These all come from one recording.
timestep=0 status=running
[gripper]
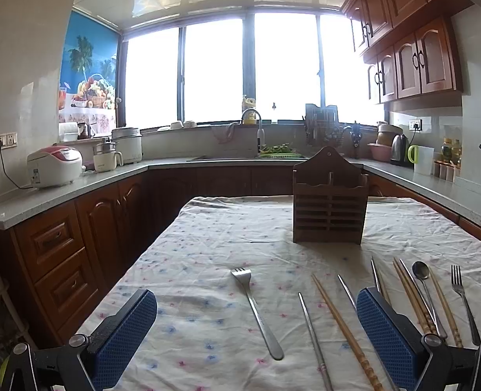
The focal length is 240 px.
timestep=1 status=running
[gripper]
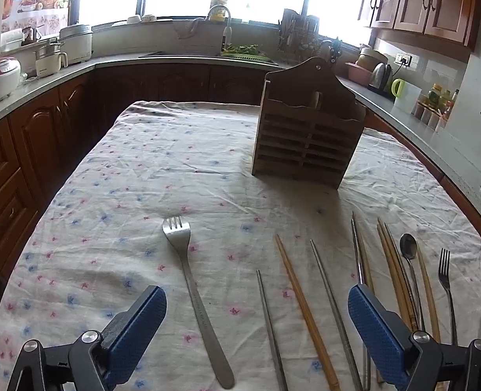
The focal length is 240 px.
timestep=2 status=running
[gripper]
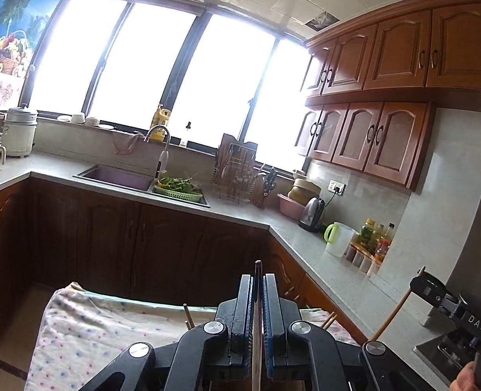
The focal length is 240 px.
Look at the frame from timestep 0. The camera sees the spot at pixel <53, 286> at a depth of 71.9 cm.
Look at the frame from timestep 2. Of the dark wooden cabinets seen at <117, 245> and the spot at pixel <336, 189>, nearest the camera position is the dark wooden cabinets seen at <117, 245>.
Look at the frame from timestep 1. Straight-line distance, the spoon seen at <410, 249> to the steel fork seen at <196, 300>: 27.8 cm.
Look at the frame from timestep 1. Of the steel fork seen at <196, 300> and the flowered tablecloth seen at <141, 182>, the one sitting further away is the flowered tablecloth.
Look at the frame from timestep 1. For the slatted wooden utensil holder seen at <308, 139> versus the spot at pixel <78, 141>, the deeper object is the spot at pixel <78, 141>.
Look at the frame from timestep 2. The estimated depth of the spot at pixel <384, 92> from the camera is 97.5 cm.
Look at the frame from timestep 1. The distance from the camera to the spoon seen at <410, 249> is 26.2 cm.
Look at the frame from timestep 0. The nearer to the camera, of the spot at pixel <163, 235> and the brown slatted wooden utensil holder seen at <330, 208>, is the brown slatted wooden utensil holder seen at <330, 208>.
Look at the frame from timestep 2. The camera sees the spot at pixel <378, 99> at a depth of 108.8 cm.
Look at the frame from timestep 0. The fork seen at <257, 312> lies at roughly 26.5 cm from the camera.
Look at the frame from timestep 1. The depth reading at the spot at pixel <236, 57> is 124.9 cm.
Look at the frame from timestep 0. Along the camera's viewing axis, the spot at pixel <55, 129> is 126.5 cm out.
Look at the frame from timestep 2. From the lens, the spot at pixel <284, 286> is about 107.9 cm away.
